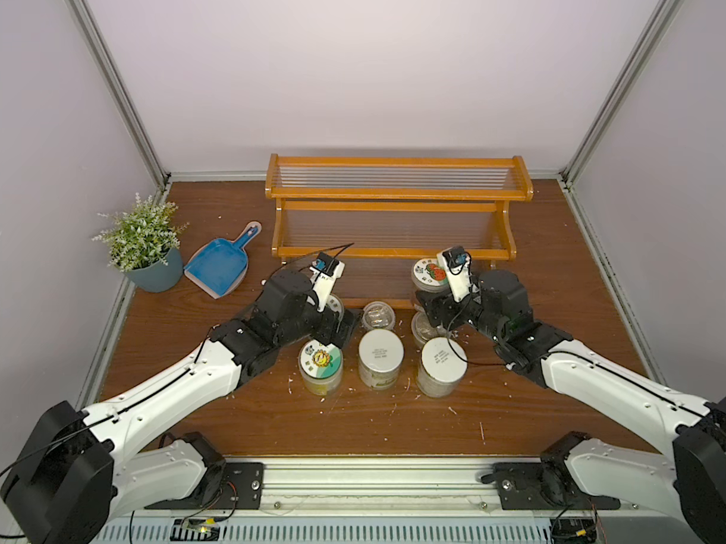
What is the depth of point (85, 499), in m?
0.398
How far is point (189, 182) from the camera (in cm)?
125.6
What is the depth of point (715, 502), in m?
0.405
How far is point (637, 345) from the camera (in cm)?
94.5
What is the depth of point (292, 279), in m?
0.646
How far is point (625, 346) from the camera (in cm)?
92.4
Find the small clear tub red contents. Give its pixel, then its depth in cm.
(376, 314), 89.4 cm
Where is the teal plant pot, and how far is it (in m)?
(162, 276), 0.915 m
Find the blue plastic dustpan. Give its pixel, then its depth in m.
(218, 266), 1.048 m
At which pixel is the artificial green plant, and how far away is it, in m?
(141, 235), 0.890 m
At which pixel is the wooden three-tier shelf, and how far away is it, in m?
(370, 211), 0.974 m
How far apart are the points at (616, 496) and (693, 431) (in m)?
0.215
